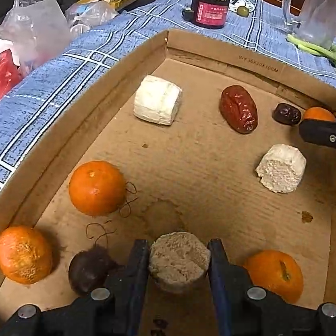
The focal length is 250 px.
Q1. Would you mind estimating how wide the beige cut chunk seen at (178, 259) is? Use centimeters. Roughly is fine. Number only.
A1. 3

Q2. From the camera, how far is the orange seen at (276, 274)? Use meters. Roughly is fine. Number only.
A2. 0.11

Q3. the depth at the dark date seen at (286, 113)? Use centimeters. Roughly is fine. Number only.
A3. 20

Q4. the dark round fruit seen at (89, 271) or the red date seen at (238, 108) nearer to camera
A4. dark round fruit

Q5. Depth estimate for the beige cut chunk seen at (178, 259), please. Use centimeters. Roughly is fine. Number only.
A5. 10

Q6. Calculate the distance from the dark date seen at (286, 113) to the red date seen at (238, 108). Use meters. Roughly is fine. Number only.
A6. 0.05

